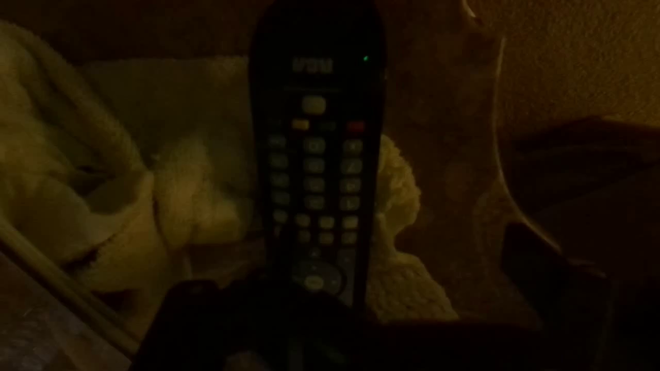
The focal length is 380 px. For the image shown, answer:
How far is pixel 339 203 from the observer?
6.00 inches

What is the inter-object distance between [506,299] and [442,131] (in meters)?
0.11

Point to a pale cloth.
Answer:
[412, 278]

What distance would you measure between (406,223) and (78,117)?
0.503ft

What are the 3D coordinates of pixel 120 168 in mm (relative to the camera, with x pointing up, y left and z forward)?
(8, 84, 151)

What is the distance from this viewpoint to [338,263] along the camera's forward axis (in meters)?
0.17

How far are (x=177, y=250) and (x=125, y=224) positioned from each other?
33 mm

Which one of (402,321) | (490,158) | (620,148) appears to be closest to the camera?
(490,158)

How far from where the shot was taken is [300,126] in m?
0.14

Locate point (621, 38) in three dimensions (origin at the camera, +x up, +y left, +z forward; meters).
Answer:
(0.245, -0.473, 0.620)

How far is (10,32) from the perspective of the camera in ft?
0.55

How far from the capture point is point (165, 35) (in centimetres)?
16.9

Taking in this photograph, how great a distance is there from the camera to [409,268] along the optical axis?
20.1 centimetres

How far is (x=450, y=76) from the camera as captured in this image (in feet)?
0.54

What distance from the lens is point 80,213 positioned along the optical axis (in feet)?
0.41

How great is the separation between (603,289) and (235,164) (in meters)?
0.13

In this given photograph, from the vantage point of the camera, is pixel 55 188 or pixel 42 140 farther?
pixel 42 140

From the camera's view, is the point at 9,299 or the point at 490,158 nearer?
the point at 490,158

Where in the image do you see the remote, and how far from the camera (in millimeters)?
[315, 175], 146 millimeters
